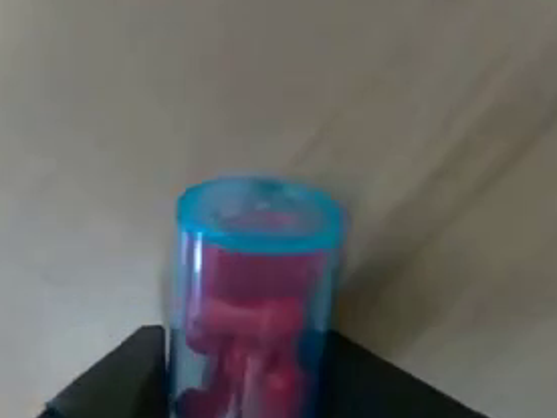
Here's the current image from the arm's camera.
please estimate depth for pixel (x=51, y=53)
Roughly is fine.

Pixel (x=51, y=53) is at a depth of 9 cm.

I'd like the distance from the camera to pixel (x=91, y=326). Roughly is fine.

Pixel (x=91, y=326) sits 11 cm from the camera.

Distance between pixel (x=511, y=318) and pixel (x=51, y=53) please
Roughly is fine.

Taking depth into account, pixel (x=511, y=318) and pixel (x=51, y=53) are 8 cm apart.

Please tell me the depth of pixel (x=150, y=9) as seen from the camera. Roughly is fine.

The z-distance from the camera to pixel (x=150, y=9) is 9 cm.

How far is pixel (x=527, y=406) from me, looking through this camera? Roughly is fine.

Along the camera's viewing axis, pixel (x=527, y=406) is 10 cm out.

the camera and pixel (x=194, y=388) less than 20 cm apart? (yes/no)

Yes.

